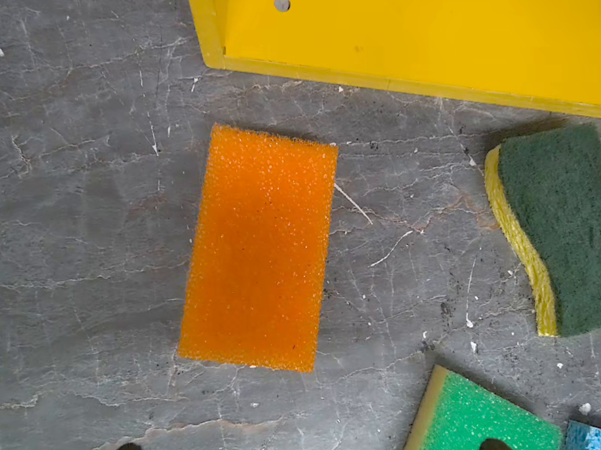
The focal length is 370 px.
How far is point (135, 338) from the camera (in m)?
0.20
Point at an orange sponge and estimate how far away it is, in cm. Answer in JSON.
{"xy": [259, 251], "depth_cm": 19.2}
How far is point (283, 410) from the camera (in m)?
0.20
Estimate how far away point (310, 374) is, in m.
0.20
